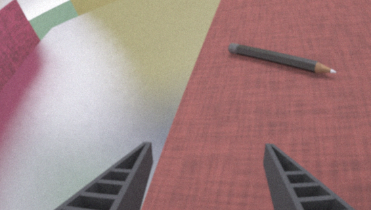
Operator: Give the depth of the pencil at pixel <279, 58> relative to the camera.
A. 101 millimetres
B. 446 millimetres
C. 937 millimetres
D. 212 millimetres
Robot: D. 212 millimetres
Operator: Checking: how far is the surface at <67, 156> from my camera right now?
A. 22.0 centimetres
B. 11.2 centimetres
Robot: A. 22.0 centimetres
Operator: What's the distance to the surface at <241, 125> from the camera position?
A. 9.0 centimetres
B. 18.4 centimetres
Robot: B. 18.4 centimetres
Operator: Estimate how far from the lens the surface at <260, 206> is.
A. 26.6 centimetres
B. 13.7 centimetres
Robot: B. 13.7 centimetres
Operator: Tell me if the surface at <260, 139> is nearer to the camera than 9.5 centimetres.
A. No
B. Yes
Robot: A. No
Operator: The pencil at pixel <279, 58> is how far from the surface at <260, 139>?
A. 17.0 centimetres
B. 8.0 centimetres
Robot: B. 8.0 centimetres
